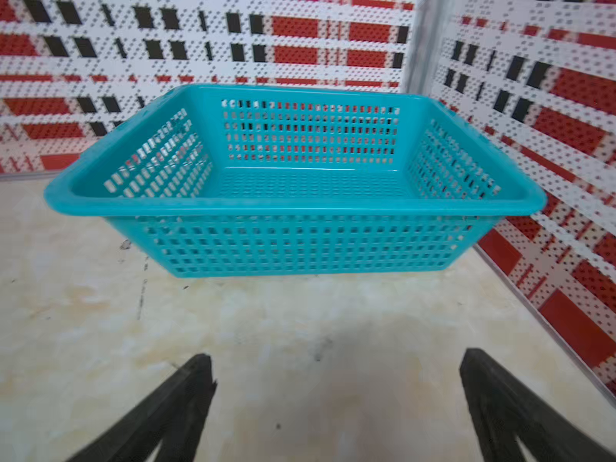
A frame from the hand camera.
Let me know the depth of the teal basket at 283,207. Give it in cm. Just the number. 17.6
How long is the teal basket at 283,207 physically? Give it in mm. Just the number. 353
